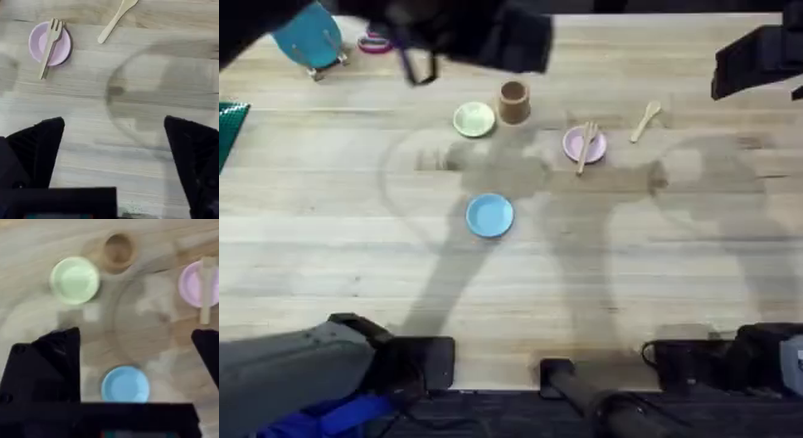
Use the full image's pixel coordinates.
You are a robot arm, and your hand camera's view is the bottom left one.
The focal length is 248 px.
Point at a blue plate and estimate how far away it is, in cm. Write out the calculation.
Location: (123, 384)
Endpoints: (101, 384), (148, 384)
Span in pixels = 148 - 101 = 47 px
True span: about 7.9 cm
Depth = focal length * true span / span in pixels = 248 * 7.9 / 47 = 41.7 cm
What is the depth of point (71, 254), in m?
0.424
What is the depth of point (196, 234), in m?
0.426
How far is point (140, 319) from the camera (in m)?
0.426
